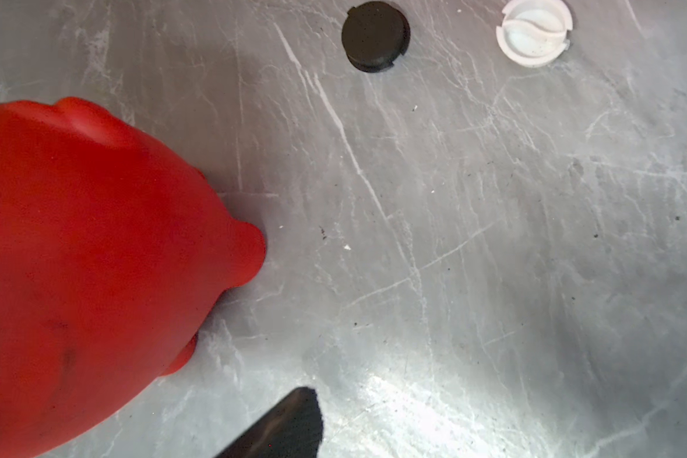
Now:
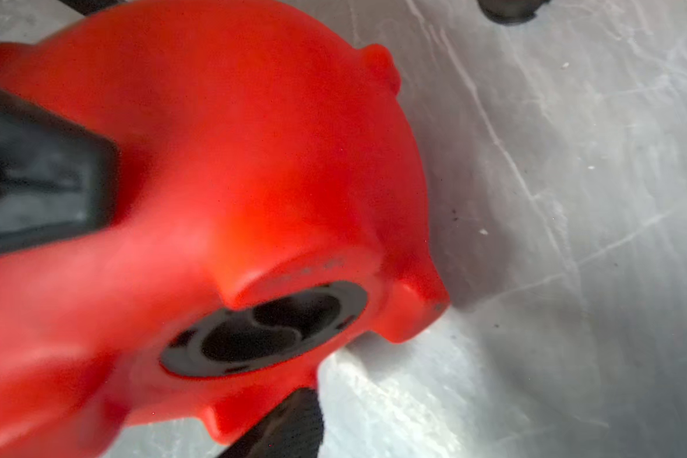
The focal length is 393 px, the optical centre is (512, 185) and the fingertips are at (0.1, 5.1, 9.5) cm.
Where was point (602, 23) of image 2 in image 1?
[444, 72]
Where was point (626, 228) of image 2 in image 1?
[457, 240]
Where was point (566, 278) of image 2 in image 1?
[410, 282]
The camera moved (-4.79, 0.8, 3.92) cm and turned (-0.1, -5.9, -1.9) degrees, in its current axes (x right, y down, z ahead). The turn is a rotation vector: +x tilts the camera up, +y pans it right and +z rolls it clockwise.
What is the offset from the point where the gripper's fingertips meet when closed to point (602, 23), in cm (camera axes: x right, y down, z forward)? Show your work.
Match in image 1: (444, 72)
Lens distortion: small
Corrected for the turn = (444, 72) rotated by (0.1, 5.9, 1.9) degrees = (489, 71)
Parallax in x = 489 − 602 = -113 px
Pixels from centre = 489 − 512 = -23 px
Depth = (focal length × move right − pixels from centre × move ahead) / parallax = (393 × (-4.79) − (-23) × 3.92) / (-113) = (-1882.47 − (-90.16)) / (-113) = -1792.31 / (-113) = 15.9 cm
Right of the camera ≈ 3.6 cm
Down from the camera ≈ -6.1 cm
Offset = (right, down, depth) − fingertips = (3.6, -6.1, 15.9) − (0.1, 5.1, 9.5) = (3.5, -11.2, 6.4) cm
Between the fingers? no
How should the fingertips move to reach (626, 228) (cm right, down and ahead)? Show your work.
Match in image 1: (457, 240)
Lens distortion: small
Corrected for the turn = (457, 240) rotated by (0.1, 5.9, 1.9) degrees = (496, 238)
Parallax in x = 496 − 626 = -130 px
Pixels from centre = 496 − 512 = -16 px
Depth = (focal length × move right − pixels from centre × move ahead) / parallax = (393 × (-4.79) − (-16) × 3.92) / (-130) = (-1882.47 − (-62.72)) / (-130) = -1819.75 / (-130) = 14.0 cm
Right of the camera = (x − centre x) × depth / focal length = (626 − 512) × 14.0 / 393 = 4.1 cm
Down from the camera = (y − centre y) × depth / focal length = (228 − 185) × 14.0 / 393 = 1.5 cm
Offset = (right, down, depth) − fingertips = (4.1, 1.5, 14.0) − (0.1, 5.1, 9.5) = (4.0, -3.6, 4.5) cm
Between the fingers? no
